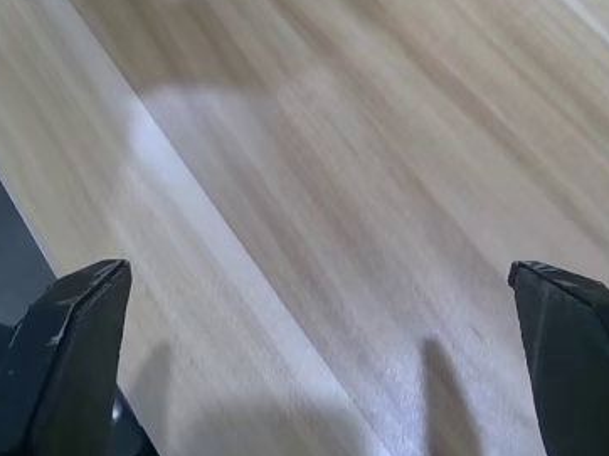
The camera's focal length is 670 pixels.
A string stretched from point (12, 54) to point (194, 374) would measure 13.3 centimetres.
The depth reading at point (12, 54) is 23.2 centimetres.
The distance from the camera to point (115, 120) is 22.1 centimetres.
